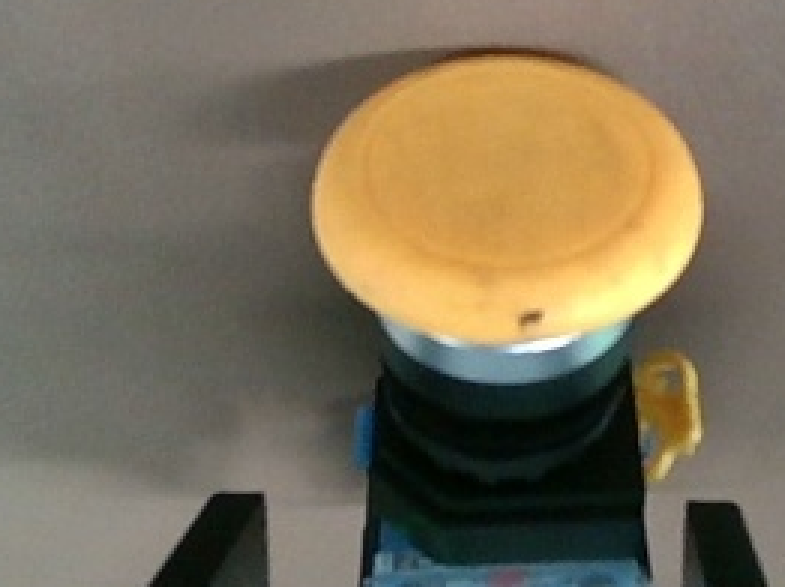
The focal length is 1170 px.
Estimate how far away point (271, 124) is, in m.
0.13
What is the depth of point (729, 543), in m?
0.14
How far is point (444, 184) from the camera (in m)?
0.11
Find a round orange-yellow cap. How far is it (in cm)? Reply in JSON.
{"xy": [507, 199], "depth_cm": 10.7}
